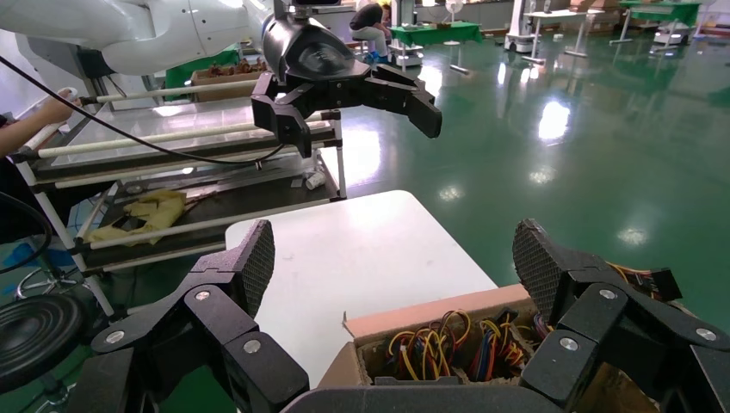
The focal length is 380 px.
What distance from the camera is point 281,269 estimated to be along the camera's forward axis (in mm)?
896

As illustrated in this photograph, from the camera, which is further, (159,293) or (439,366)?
(159,293)

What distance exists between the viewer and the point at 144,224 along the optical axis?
152.9 centimetres

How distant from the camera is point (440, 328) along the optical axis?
41.3 cm

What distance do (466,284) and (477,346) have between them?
44.2 centimetres

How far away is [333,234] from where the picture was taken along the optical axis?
1.01 metres

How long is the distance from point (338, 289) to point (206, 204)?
1129mm

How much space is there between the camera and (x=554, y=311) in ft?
0.38

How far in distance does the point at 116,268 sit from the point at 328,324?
109.8 cm

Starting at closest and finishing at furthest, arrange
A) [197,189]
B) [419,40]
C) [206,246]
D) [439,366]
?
1. [439,366]
2. [206,246]
3. [197,189]
4. [419,40]

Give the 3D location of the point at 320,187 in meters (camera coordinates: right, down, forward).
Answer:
(-0.227, -0.114, 1.818)

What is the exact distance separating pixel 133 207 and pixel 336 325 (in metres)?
1.28

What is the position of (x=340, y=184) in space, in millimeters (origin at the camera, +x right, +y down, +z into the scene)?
(-122, -118, 1697)

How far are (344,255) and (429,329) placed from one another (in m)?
0.54

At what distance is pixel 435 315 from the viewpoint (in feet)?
1.45

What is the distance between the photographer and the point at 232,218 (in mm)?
1561

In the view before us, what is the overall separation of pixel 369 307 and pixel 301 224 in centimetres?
36.7

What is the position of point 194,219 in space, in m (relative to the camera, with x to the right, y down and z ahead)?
(-0.744, 0.039, 1.605)

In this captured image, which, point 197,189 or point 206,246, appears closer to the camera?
point 206,246

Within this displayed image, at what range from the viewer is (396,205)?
1116 mm

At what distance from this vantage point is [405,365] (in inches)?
15.50

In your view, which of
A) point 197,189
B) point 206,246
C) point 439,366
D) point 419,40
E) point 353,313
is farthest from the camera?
point 419,40

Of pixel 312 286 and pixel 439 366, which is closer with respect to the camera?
pixel 439 366
